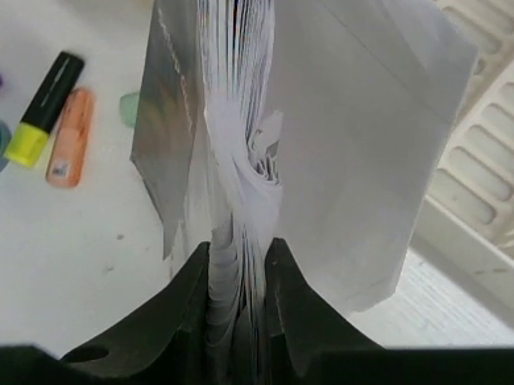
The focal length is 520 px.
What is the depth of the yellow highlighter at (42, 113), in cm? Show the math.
Real span ≈ 10.4 cm
Edges: (17, 163), (73, 54)
Apparent span = √((73 − 17)² + (163 − 54)²) = 123 px
Depth = focal length × real span ÷ apparent span = 520 × 10.4 ÷ 123 = 44.0 cm
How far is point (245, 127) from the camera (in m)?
0.125
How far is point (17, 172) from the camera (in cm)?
44.2
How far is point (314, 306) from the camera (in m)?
0.095
